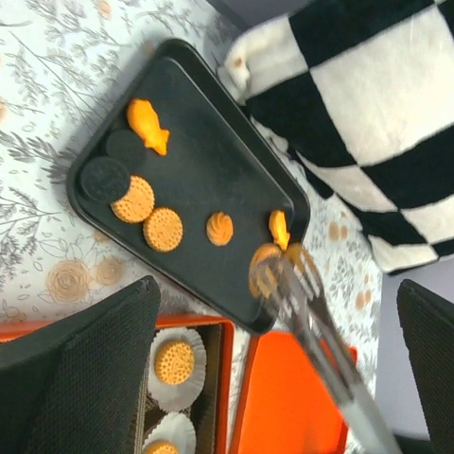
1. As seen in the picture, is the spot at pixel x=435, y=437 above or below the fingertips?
The spot at pixel x=435, y=437 appears below the fingertips in the picture.
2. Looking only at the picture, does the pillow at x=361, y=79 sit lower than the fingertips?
No.
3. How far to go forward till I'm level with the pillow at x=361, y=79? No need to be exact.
Approximately 36 cm.
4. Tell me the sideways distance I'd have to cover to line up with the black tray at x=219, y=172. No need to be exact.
That's 8 cm left.
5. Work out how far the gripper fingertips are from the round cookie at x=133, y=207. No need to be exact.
Distance is 31 cm.
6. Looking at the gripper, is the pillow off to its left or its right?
Confirmed: right.
